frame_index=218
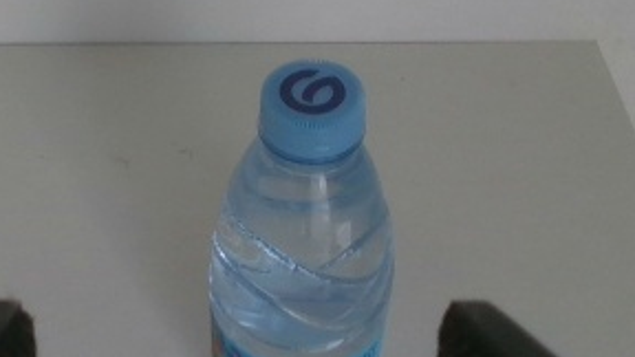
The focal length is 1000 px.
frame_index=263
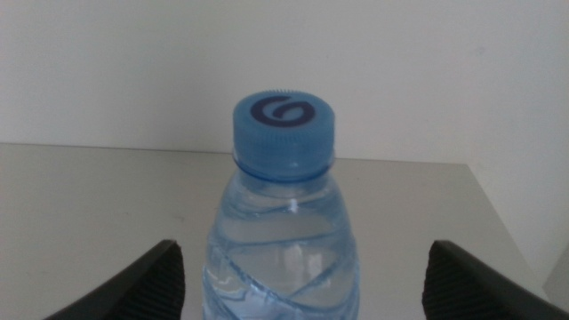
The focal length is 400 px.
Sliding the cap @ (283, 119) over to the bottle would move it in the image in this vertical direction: down.
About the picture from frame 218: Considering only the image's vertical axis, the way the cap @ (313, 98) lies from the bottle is up.
